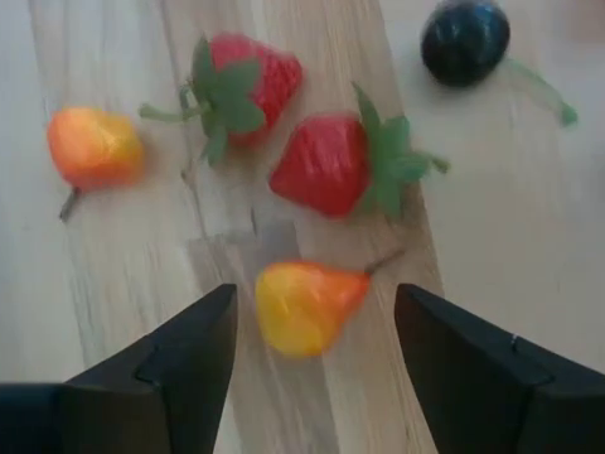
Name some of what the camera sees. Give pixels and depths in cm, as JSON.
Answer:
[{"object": "orange berry", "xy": [96, 146], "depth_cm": 12.4}, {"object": "dark berry", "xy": [464, 40], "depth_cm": 11.5}, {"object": "small orange-yellow fruit", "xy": [304, 307], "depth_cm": 11.2}]

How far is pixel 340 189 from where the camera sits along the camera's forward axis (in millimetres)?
110

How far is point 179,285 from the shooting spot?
142mm

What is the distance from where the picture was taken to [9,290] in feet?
0.49

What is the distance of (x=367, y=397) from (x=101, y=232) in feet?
0.36

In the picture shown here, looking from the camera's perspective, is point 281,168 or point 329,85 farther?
point 329,85

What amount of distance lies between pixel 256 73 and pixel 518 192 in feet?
0.29

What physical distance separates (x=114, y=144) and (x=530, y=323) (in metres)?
0.14

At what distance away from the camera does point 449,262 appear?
132mm

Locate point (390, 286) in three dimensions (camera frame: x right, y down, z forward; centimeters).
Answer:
(2.8, 1.9, 13.3)

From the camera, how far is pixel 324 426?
0.437ft

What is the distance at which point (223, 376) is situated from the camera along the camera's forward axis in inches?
3.41

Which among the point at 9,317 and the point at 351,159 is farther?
the point at 9,317

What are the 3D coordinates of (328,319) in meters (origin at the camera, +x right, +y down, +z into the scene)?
(0.007, 0.025, 0.112)

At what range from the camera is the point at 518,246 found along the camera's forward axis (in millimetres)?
129

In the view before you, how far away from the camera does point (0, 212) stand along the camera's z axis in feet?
0.50

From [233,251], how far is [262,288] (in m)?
0.03

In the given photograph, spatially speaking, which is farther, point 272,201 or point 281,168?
point 272,201
